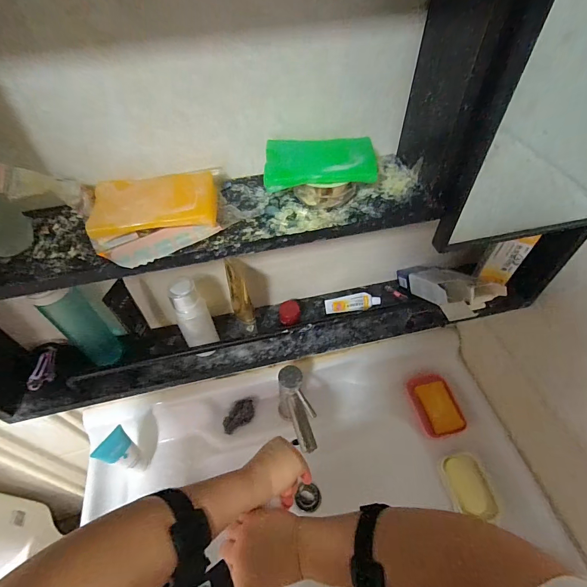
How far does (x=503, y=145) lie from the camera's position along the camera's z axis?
0.56 meters

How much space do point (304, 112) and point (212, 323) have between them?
0.30 meters

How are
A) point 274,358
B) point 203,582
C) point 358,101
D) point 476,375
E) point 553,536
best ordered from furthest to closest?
point 476,375 > point 553,536 > point 274,358 > point 358,101 > point 203,582

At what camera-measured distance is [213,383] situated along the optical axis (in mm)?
735

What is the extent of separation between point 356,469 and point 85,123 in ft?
2.65

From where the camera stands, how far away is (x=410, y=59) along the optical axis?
34.2 centimetres

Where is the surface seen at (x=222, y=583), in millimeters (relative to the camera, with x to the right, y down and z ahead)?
(-66, 270, 318)

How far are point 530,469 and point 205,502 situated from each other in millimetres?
615

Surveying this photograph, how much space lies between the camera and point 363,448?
0.80 metres

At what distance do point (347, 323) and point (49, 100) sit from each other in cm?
43.8

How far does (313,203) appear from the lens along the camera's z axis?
0.33 meters

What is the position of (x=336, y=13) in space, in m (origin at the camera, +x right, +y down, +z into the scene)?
(0.039, -0.253, 0.309)

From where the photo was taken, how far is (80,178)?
1.137 ft

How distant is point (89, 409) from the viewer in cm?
67.4

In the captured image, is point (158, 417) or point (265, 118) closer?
point (265, 118)

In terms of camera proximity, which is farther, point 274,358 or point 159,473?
point 159,473

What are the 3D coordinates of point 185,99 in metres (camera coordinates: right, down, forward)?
(-0.106, -0.189, 0.334)

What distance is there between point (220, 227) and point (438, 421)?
655mm

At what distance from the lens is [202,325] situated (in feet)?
1.51

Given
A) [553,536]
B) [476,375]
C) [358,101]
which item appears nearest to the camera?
[358,101]

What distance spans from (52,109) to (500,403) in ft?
2.73

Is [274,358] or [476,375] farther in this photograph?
[476,375]

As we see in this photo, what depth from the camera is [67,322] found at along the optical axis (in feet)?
1.43
